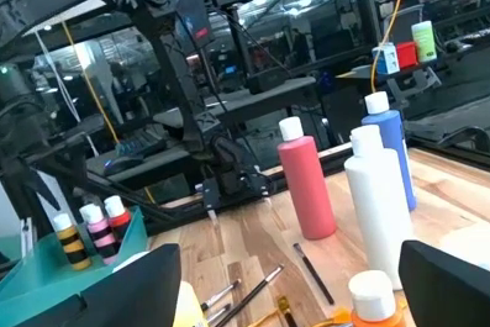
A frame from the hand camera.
Which should a helper touch first if told to work through the objects from right to left in this photo, the pink bottle located at (x=299, y=158) or the orange-and-black striped bottle located at (x=379, y=318)?
The orange-and-black striped bottle.
After a horizontal mirror of the image, is the pink bottle located at (x=299, y=158) found to the right or left of the orange-and-black striped bottle located at (x=379, y=318)?
Right.
A gripper starting at the camera moves straight at a fixed speed. Which of the dark blue bottle located at (x=384, y=115) or the orange-and-black striped bottle located at (x=379, y=318) takes less time to reach?
The orange-and-black striped bottle.
Which side of the photo is the dark blue bottle located at (x=384, y=115) on, left or right?
Right.
Dragging both straight at the camera, does the orange-and-black striped bottle located at (x=379, y=318) reach it before the dark blue bottle located at (x=384, y=115)?
Yes.
